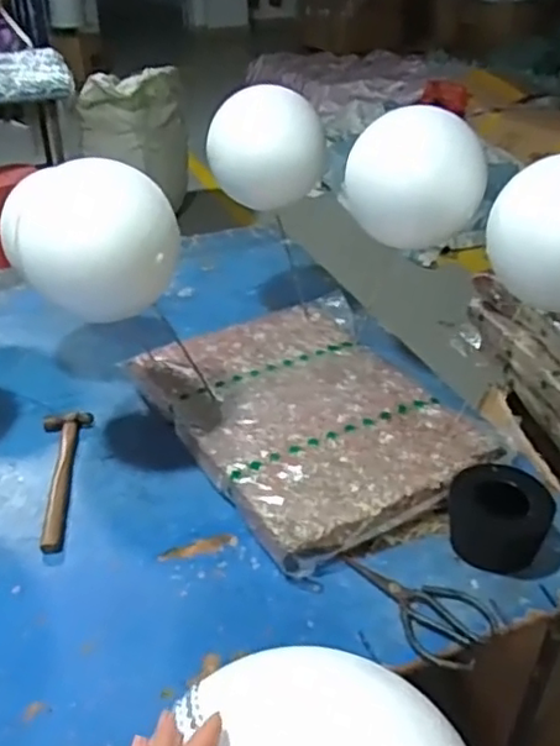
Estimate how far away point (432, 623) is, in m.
0.787
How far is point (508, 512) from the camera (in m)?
0.826
